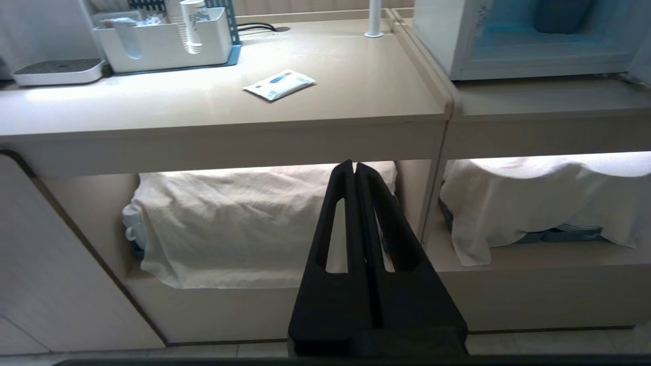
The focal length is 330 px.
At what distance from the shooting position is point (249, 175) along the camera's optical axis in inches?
37.29

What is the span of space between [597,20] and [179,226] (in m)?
1.112

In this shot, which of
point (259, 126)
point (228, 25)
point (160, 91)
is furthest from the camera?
point (228, 25)

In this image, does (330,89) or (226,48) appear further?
(226,48)

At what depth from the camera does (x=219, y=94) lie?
69.6 cm

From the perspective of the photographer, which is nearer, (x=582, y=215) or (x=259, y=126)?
(x=259, y=126)

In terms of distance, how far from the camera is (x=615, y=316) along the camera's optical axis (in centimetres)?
110.9

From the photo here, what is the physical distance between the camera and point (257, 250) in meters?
0.944

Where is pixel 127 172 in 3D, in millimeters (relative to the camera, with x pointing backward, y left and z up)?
(-665, 396, 28)

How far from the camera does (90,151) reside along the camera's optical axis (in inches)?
24.92

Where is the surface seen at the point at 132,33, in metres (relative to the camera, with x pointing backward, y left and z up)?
(-0.764, 0.444, 0.355)

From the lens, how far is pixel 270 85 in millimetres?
708

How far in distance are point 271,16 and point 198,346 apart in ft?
3.888

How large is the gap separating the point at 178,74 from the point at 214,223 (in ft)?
1.304

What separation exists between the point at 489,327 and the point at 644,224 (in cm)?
54.8

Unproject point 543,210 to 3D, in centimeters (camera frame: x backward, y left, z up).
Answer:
(-89.4, -59.6, -6.6)

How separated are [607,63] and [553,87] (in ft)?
0.371

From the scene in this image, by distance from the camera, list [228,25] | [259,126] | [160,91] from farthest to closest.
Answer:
[228,25], [160,91], [259,126]

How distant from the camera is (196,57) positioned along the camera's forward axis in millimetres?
809

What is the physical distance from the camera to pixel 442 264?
3.096ft

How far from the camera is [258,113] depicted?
2.044 ft

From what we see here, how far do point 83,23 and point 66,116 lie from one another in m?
0.283
